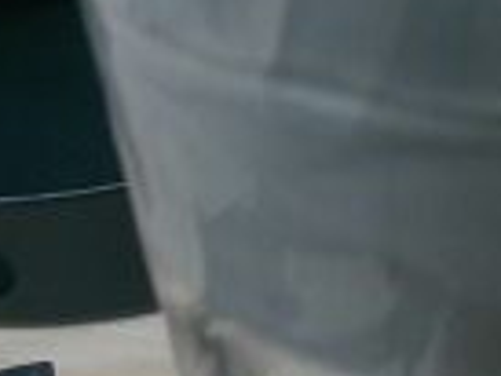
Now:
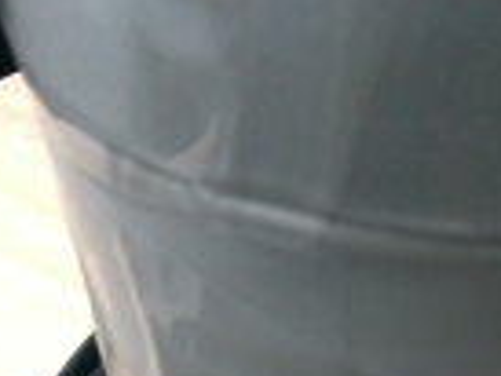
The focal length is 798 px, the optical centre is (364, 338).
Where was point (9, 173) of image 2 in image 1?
out of view
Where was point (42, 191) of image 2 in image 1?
out of view
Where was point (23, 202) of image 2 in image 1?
out of view
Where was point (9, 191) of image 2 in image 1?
out of view
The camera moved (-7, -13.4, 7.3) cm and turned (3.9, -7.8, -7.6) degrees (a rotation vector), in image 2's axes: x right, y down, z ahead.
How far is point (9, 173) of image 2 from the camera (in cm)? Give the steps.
In image 1: out of view, so can't triangulate
Estimated depth ≈ 41.4 cm
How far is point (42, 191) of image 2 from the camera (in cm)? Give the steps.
In image 1: out of view, so can't triangulate
Estimated depth ≈ 40.0 cm
